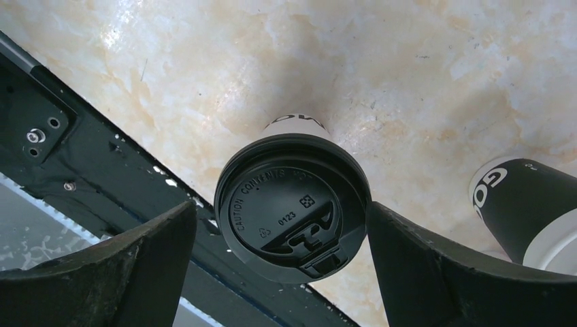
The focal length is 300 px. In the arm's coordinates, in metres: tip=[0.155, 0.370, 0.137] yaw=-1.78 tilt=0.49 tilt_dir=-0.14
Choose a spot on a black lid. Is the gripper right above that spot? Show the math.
Black lid: at (293, 197)
Where the gripper would land: (280, 206)
Offset right in the picture ≈ 0.006 m
Offset up in the picture ≈ 0.005 m
Picture right, in the arm's axes = (cos(yaw), sin(yaw)) = (cos(-1.78), sin(-1.78)) = (-0.208, -0.978)
Picture up, in the arm's axes = (-sin(yaw), cos(yaw)) = (0.978, -0.208)
Move = offset right × picture right + offset up × picture up = 0.006 × (-0.208, -0.978) + 0.005 × (0.978, -0.208) = (0.004, -0.007) m
Target = tip + move = (0.155, 0.370) + (0.004, -0.007) = (0.159, 0.363) m
Distance to move = √(0.004² + (-0.007)²) = 0.008 m
Lined up (within 0.02 m)? 0.008 < 0.02, so yes
